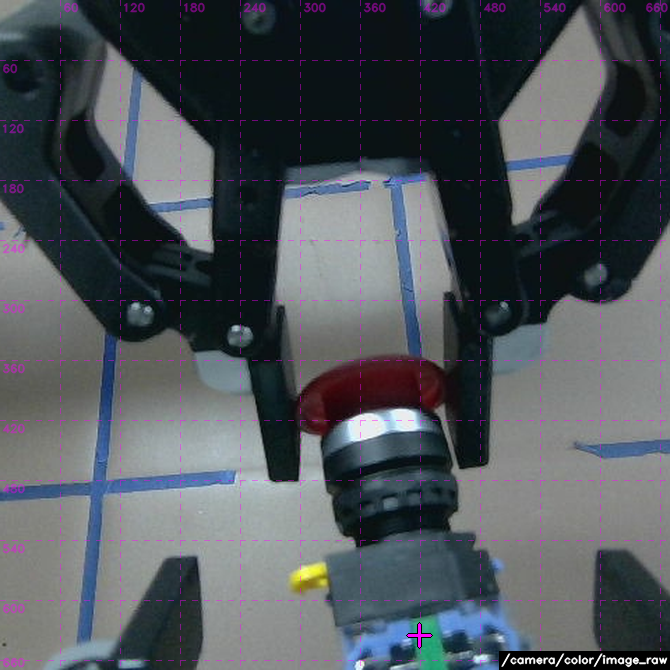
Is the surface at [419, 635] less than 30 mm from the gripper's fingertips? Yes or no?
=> no
